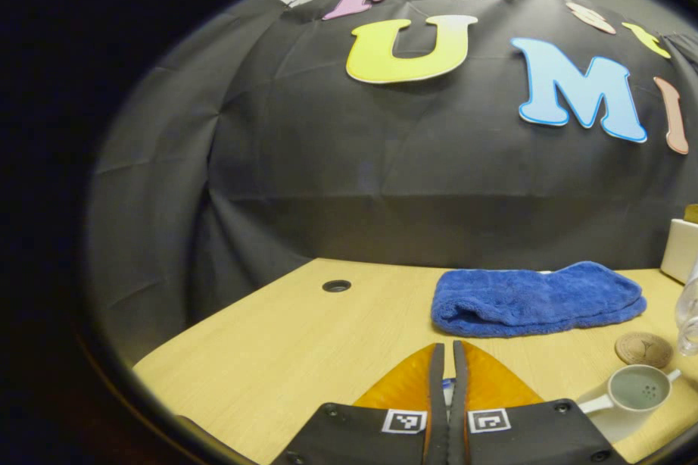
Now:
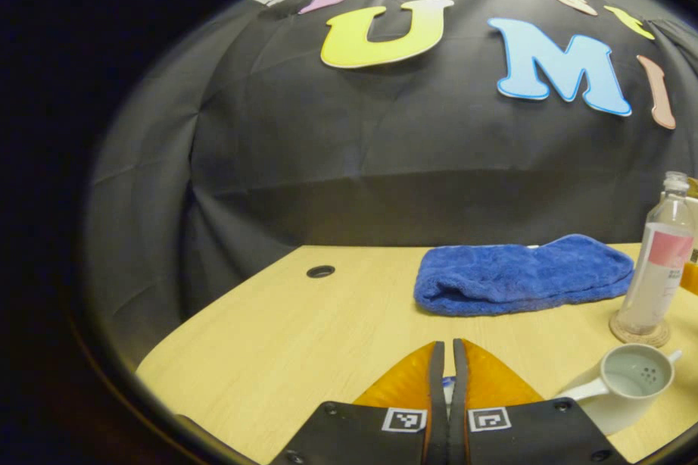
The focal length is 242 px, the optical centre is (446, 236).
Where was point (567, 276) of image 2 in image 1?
[578, 302]
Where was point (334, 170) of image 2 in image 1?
[354, 186]
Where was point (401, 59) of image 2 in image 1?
[426, 78]
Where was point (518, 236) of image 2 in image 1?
[532, 261]
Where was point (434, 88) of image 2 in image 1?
[457, 109]
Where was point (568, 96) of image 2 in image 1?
[587, 122]
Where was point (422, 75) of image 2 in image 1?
[446, 95]
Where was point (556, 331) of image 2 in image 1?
[566, 354]
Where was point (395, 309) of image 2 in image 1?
[412, 327]
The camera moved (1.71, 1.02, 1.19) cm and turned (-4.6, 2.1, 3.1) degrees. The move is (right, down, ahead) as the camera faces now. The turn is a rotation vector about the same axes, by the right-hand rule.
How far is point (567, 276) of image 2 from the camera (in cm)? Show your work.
In image 1: (578, 302)
Lens distortion: too large to triangulate
Depth ≈ 33.7 cm
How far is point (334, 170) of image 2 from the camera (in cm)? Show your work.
In image 1: (354, 186)
Lens distortion: too large to triangulate
Depth ≈ 49.0 cm
